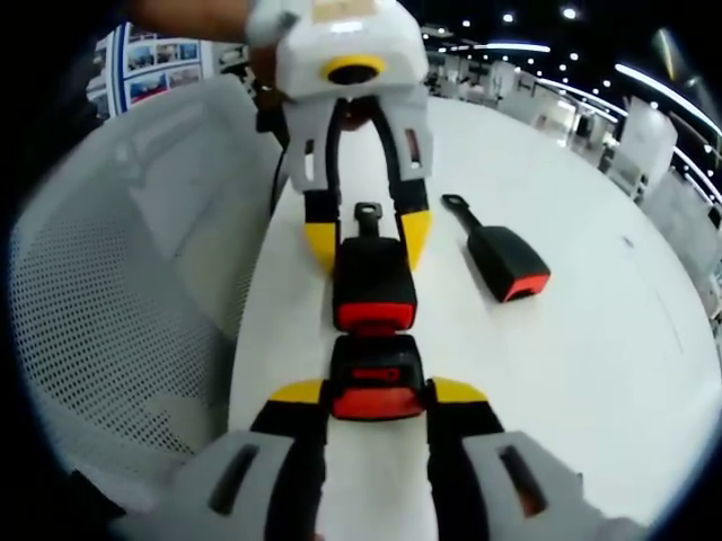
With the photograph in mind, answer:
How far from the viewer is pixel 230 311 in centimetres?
18.3

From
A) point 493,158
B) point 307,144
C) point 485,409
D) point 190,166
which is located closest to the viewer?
point 485,409

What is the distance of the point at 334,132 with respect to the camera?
136 mm

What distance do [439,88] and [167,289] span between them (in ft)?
18.893

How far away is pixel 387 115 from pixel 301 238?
136mm

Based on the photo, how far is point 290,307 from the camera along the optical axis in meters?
0.168

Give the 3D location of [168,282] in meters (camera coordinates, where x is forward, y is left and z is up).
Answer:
(0.127, 0.143, -0.004)

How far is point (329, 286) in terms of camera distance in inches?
7.10

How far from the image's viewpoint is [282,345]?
14.8 centimetres

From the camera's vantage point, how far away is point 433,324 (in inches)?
6.29

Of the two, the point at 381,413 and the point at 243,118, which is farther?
the point at 243,118

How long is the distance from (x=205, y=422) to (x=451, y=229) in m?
0.272

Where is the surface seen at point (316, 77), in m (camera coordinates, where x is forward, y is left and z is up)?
(0.091, 0.027, 0.105)

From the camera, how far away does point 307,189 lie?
0.478 ft

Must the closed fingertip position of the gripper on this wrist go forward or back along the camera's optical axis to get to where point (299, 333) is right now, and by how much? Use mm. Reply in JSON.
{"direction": "forward", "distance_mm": 29}

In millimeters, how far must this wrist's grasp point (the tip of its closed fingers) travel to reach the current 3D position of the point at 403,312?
45

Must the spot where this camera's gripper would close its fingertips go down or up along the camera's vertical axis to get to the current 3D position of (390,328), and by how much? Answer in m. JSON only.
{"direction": "up", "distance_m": 0.031}

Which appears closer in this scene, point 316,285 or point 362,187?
point 316,285

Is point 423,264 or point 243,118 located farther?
point 243,118

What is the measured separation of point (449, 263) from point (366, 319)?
101 millimetres

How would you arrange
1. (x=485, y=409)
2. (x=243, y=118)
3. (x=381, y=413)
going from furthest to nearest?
(x=243, y=118)
(x=381, y=413)
(x=485, y=409)

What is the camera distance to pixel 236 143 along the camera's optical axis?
224mm

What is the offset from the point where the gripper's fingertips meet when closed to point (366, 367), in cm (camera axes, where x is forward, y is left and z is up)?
(-1.2, 0.5, 1.6)

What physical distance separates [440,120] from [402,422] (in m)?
0.816

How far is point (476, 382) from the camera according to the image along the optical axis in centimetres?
13.0

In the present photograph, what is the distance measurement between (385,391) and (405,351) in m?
0.025

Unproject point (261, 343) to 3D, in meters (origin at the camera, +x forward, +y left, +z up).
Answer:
(0.147, 0.073, -0.045)
